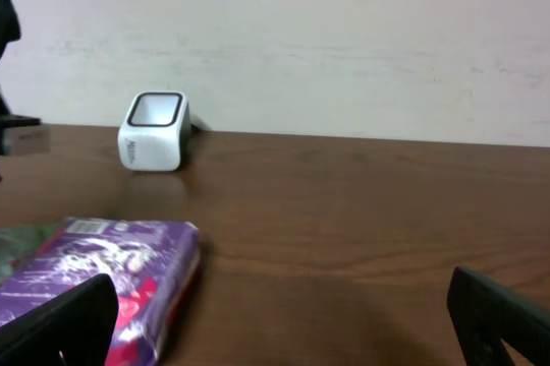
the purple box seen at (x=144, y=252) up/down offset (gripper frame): down 9 cm
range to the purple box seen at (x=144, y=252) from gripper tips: 20 cm
